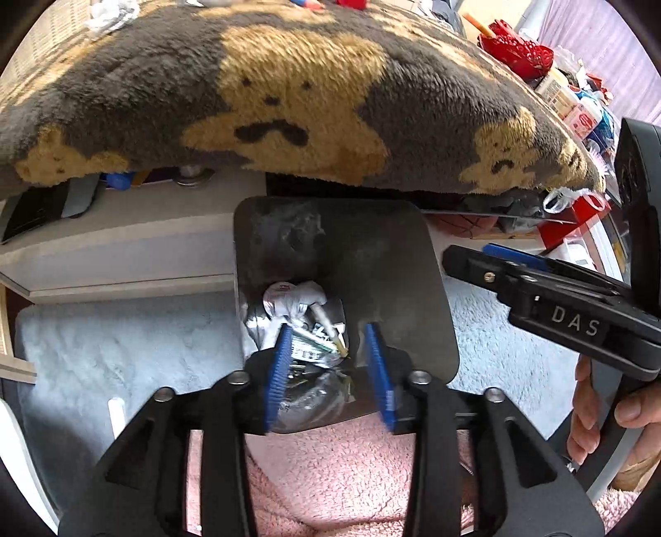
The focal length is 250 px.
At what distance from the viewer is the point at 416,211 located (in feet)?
0.846

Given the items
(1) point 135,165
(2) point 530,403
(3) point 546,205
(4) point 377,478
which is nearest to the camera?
(1) point 135,165

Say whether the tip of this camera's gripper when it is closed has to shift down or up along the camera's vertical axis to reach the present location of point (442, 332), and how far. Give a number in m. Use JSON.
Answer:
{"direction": "down", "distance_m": 0.028}

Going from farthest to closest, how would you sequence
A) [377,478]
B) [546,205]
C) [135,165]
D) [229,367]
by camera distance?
[546,205]
[229,367]
[377,478]
[135,165]

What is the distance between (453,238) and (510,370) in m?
0.378

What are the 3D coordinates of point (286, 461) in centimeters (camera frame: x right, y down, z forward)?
(-4.7, 20.8, 20.9)

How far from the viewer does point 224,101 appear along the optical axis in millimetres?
95

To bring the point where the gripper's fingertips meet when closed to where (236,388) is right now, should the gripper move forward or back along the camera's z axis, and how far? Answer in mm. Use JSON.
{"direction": "back", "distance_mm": 62}

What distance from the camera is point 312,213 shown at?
218 mm

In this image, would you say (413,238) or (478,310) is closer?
(413,238)

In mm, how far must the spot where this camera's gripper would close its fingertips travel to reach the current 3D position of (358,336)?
77

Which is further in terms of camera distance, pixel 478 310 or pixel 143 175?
pixel 478 310

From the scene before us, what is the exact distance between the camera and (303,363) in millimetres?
180

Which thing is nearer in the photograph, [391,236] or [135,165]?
[135,165]

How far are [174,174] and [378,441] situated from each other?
0.347m

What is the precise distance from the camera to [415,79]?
102mm

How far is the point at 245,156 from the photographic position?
5.34 inches

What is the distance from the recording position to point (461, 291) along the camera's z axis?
53.1 cm

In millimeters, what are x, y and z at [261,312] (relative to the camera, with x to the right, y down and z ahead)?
(-51, 34, 180)

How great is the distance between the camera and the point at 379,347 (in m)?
0.097

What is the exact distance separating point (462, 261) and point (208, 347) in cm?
38.6

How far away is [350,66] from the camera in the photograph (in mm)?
94

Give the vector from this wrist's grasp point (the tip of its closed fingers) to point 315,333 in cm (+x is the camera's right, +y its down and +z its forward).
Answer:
(-1.2, 1.6, 5.8)

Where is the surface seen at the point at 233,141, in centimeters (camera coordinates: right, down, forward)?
(-5.4, -6.9, 12.1)

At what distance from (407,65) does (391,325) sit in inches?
7.60

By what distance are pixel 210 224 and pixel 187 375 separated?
0.890 feet

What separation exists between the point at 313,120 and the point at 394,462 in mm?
301
